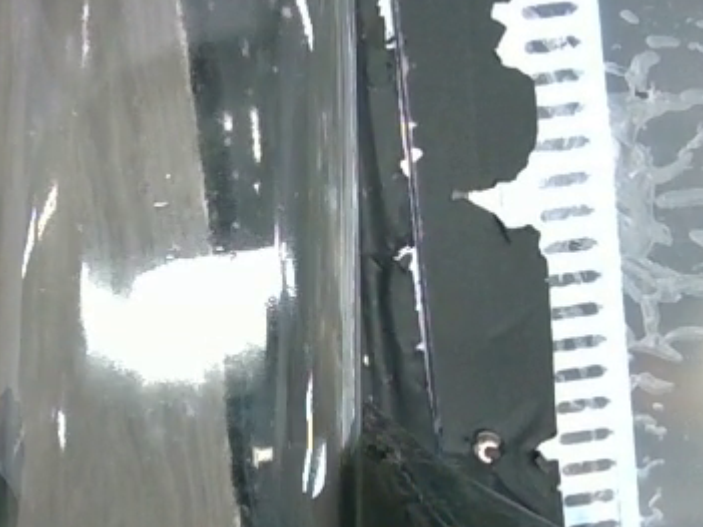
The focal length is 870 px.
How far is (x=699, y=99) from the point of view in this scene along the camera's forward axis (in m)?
0.315

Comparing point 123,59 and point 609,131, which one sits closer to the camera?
point 123,59

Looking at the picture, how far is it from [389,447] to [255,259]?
17.2 cm

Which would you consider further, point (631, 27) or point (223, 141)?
point (631, 27)

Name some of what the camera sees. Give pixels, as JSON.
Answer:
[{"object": "glass", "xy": [167, 285]}]

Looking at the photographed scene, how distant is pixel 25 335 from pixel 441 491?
0.679 feet

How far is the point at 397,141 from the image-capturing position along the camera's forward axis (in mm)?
296

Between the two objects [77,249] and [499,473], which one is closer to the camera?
[77,249]

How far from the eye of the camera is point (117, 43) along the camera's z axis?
0.275 meters

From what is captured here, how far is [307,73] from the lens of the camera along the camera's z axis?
28.6 centimetres

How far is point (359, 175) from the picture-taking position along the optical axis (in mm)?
294

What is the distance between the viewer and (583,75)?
306mm

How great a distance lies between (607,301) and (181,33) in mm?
167

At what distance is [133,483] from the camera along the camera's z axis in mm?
279

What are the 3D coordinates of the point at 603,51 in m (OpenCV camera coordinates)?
(0.079, -0.069, 0.307)

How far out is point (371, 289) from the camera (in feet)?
0.974

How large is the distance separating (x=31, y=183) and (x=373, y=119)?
0.375 ft

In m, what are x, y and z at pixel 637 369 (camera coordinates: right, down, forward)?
(0.094, 0.036, 0.315)
